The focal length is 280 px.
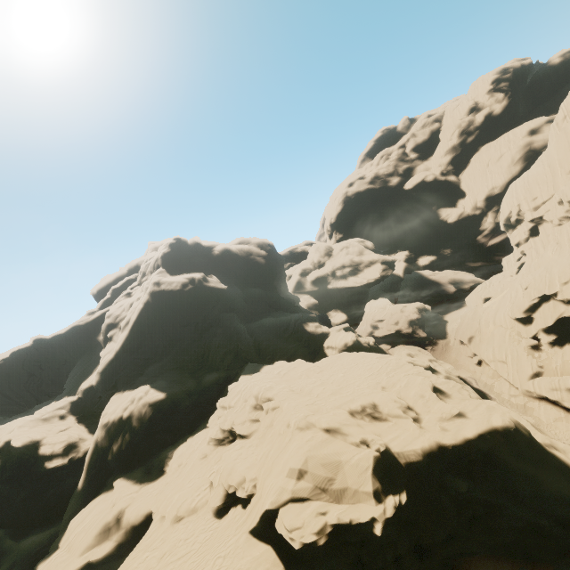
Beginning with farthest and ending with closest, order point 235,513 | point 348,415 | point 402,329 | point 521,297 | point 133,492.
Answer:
1. point 402,329
2. point 521,297
3. point 133,492
4. point 348,415
5. point 235,513

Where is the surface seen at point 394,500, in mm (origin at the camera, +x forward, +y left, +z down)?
(17469, -6742, 13238)

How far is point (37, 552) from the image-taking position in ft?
95.8

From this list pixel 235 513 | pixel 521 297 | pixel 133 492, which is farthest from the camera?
pixel 521 297

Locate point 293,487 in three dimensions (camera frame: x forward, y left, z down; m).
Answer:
(18.02, -0.53, 12.81)

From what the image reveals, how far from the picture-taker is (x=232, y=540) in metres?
17.6

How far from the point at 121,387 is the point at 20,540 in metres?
17.2

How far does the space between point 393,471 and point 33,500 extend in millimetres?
41590

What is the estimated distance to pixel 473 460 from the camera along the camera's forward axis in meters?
22.5

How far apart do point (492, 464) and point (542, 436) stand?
973 cm

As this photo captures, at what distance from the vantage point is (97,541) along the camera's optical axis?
25250 mm

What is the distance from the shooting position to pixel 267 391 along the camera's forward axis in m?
30.1

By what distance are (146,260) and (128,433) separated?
42.5 metres

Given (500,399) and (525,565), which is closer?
(525,565)

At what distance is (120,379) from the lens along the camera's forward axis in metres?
41.7

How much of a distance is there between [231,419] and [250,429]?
300 centimetres

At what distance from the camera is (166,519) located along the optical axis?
22.3m

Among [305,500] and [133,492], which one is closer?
[305,500]

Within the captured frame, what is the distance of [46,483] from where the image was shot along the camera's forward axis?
3325 cm

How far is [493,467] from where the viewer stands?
22328 mm

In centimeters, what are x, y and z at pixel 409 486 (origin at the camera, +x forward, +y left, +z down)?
(1906, -831, 1349)

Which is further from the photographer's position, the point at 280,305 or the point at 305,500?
the point at 280,305

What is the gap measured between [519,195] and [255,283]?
5543 centimetres
